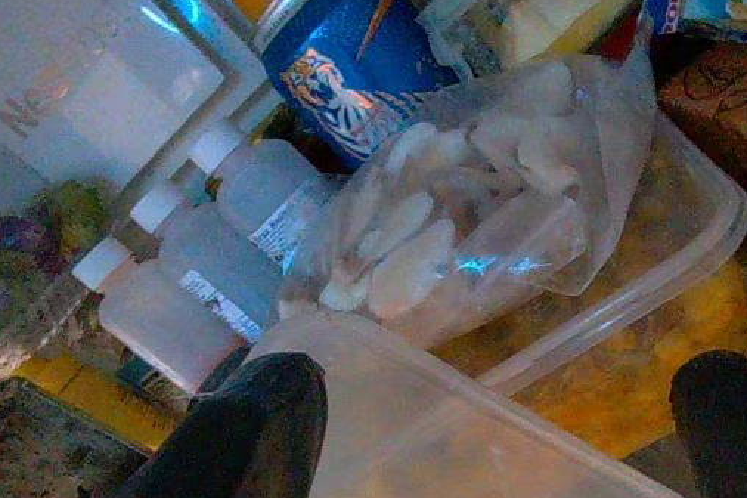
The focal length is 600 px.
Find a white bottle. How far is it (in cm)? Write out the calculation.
Position in the image: (158, 322)
Endpoints: (87, 254), (212, 370)
Apparent span = sqrt((212 - 87)^2 + (370 - 254)^2) = 171 px
True span: about 7.2 cm
Distance = focal length * true span / apparent span = 600 * 7.2 / 171 = 25.3 cm
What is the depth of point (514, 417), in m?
0.141
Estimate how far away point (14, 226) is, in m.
0.251
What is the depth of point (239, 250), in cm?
26.3
